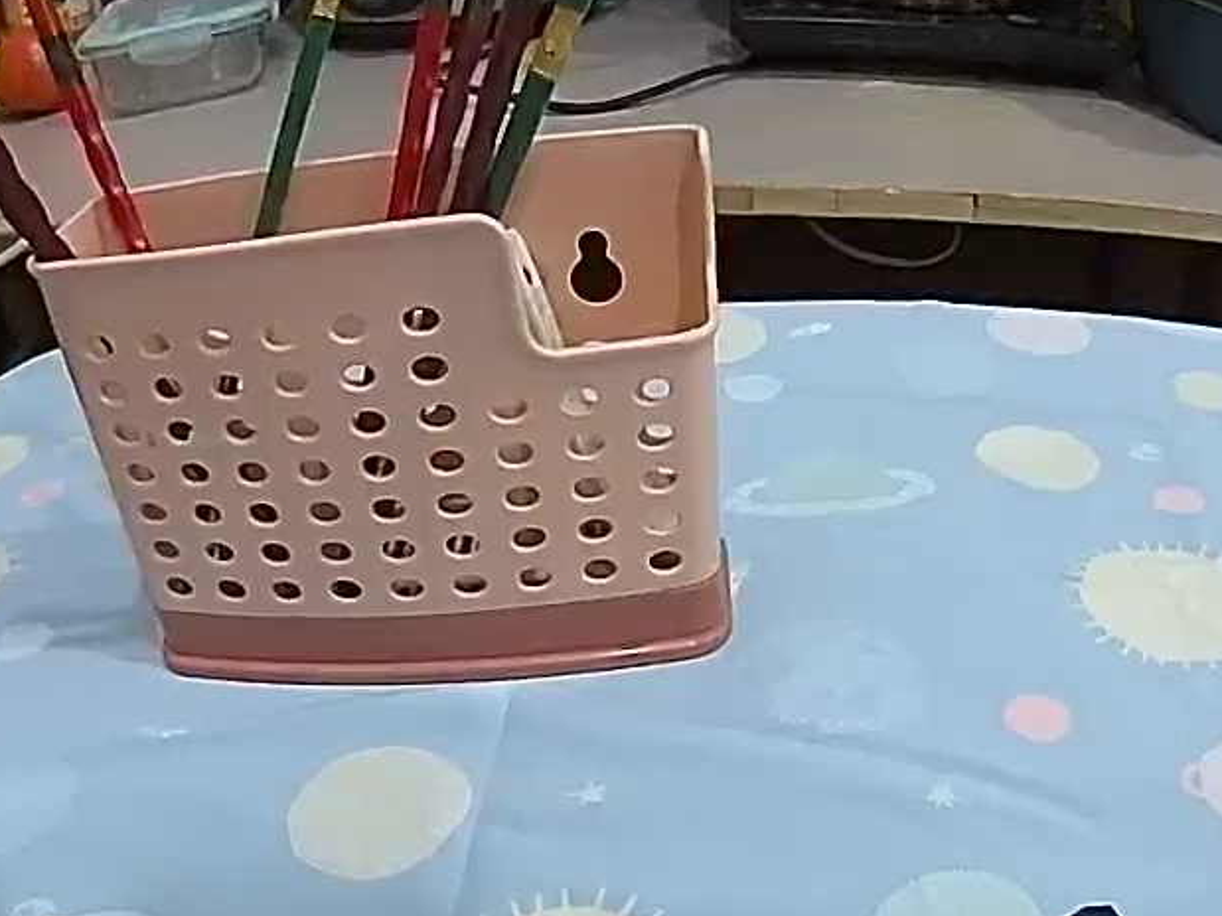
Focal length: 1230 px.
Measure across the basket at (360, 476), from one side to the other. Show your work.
Actual size ≈ 15.9 cm
Edges: (365, 158), (423, 680)
Size in pixels = √((423 − 365)² + (680 − 158)²) = 525 px
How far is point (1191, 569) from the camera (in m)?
0.381
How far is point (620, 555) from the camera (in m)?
0.352
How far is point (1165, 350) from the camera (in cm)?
50.4
